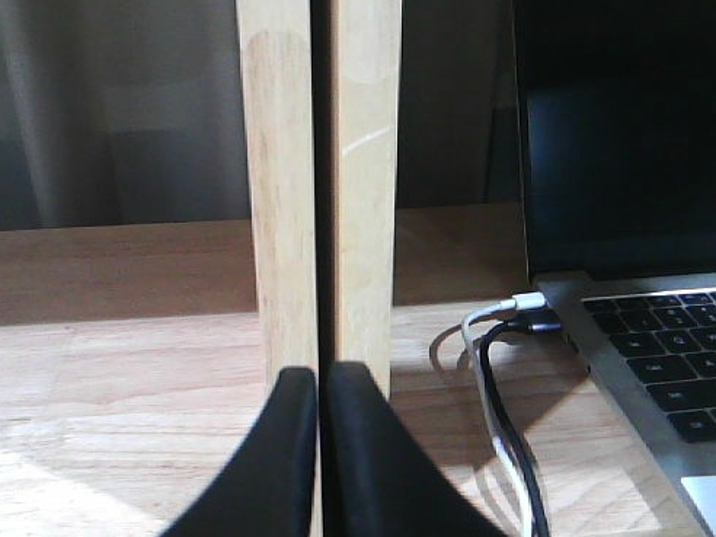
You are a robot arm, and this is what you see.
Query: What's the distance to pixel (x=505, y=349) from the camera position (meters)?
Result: 0.395 meters
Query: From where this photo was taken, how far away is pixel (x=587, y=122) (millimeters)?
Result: 427 millimeters
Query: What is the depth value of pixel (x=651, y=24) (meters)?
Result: 0.423 meters
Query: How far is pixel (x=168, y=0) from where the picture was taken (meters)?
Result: 0.534 meters
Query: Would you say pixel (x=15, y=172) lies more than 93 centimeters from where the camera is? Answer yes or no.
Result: No
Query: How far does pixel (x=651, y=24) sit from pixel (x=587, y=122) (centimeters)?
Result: 6.7 centimeters
